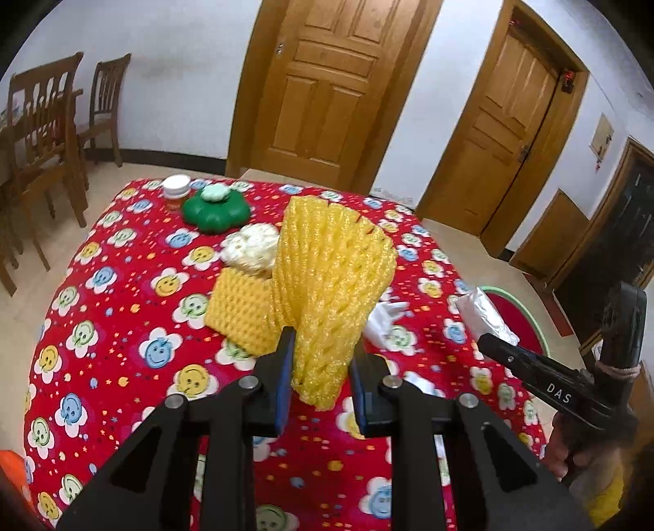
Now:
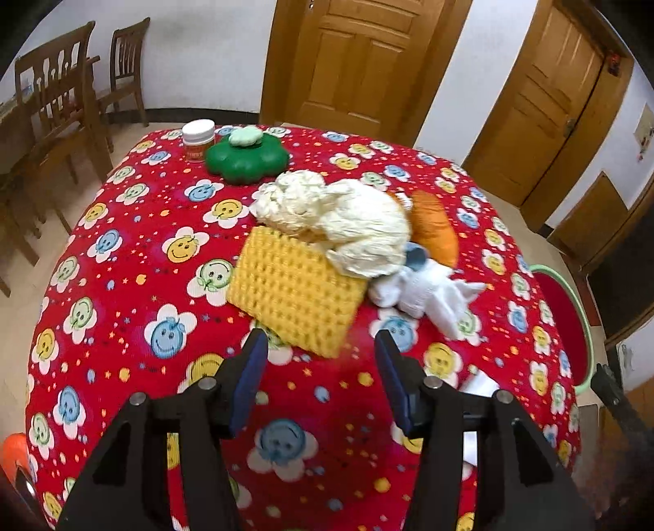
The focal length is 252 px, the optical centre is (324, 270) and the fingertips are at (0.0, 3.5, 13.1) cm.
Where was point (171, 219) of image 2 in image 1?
[157, 261]
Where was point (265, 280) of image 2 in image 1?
[233, 307]
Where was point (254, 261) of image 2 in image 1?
[224, 294]
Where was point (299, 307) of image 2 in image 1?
[258, 326]
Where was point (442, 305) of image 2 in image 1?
[371, 322]
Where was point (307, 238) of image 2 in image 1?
[264, 276]
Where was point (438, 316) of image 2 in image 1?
[368, 331]
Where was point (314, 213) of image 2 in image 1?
[268, 257]
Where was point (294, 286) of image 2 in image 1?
[254, 311]
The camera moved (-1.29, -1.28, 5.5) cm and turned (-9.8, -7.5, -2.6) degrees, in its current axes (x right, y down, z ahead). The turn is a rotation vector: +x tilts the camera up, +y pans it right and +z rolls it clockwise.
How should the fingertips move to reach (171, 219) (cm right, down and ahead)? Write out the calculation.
In image 1: (157, 261)
Lens distortion: too large to triangulate
Estimated depth ≈ 19.4 cm
Right of the camera ≈ -13.8 cm
Down from the camera ≈ -4.5 cm
Offset = (right, down, depth) - fingertips = (-13.8, -4.5, 19.4) - (0.0, 3.5, 13.1) = (-13.8, -8.0, 6.3) cm
Between the fingers? no
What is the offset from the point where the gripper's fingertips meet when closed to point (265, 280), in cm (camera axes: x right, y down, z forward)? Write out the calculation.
In image 1: (233, 307)
Lens distortion: too large to triangulate
Estimated depth ≈ 15.0 cm
Right of the camera = (x - centre x) × depth / focal length = (265 - 324) × 15.0 / 252 = -3.5 cm
Down from the camera = (y - centre y) × depth / focal length = (280 - 270) × 15.0 / 252 = 0.6 cm
Offset = (right, down, depth) - fingertips = (-3.5, 0.6, 15.0) - (0.0, 3.5, 13.1) = (-3.5, -2.9, 1.9) cm
Between the fingers? no
